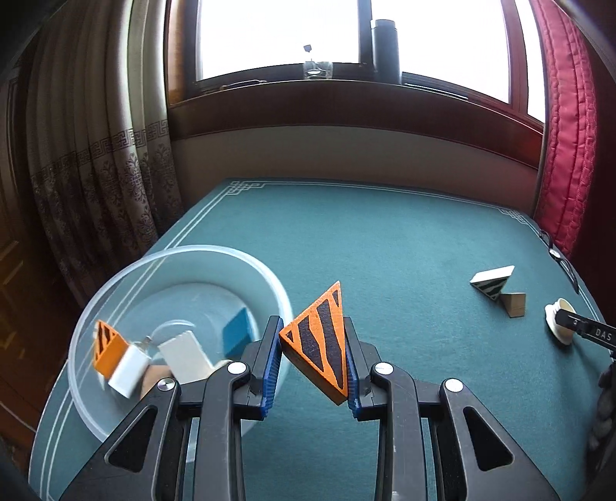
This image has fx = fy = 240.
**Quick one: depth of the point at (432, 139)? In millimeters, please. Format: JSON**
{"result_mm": 446}

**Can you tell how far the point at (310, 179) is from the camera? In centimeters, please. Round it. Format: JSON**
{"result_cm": 51}

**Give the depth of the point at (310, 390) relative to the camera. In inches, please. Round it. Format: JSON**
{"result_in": 6}

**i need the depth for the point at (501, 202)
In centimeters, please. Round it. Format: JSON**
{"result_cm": 47}

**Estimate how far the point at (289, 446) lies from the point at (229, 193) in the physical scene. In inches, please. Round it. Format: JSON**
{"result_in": 18}

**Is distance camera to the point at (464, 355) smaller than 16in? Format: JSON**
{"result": true}

